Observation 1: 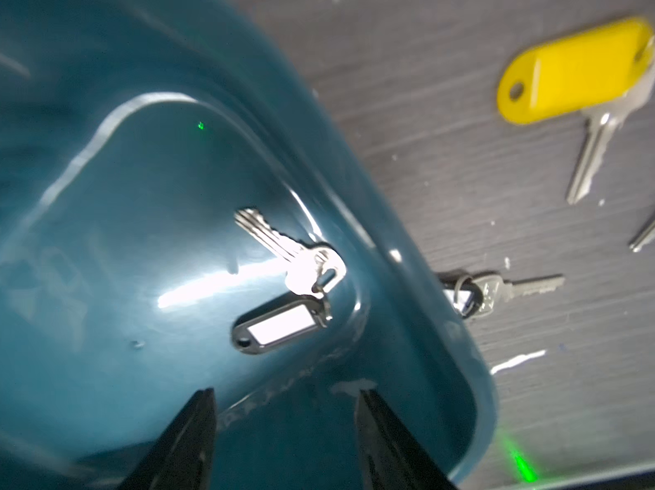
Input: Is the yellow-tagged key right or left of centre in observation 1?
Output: right
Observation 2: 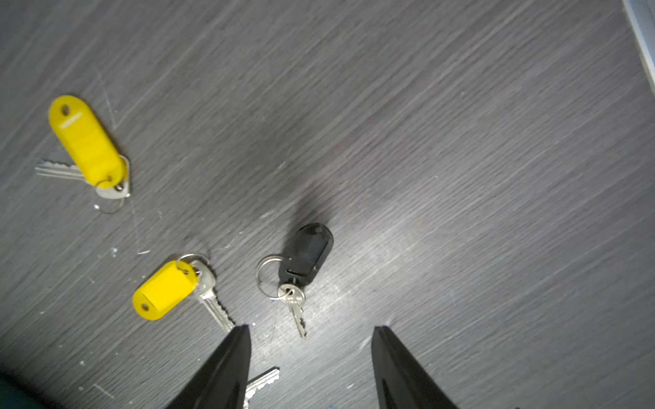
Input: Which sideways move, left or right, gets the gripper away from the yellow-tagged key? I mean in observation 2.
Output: right
